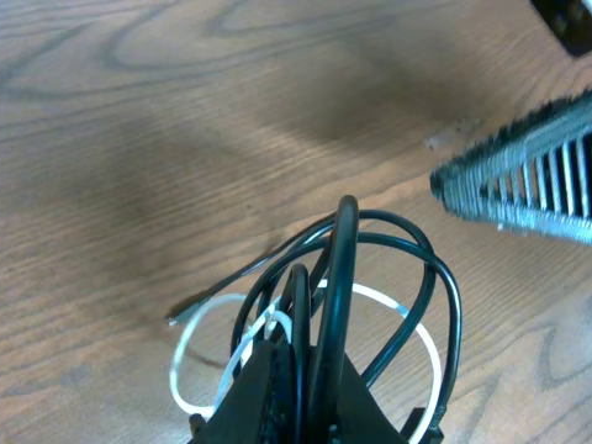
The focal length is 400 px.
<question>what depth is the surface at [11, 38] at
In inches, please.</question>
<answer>It's 13.8 inches away.</answer>
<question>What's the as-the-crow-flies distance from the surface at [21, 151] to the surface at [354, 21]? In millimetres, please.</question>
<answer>My estimate is 358 millimetres.</answer>
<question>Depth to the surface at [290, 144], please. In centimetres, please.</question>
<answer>The camera is 38.5 centimetres from the surface at [290, 144].</answer>
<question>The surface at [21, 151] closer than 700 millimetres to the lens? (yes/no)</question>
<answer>Yes</answer>
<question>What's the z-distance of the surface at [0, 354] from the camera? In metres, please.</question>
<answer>Around 0.281 metres.</answer>
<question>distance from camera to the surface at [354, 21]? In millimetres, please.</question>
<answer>451 millimetres or so.</answer>
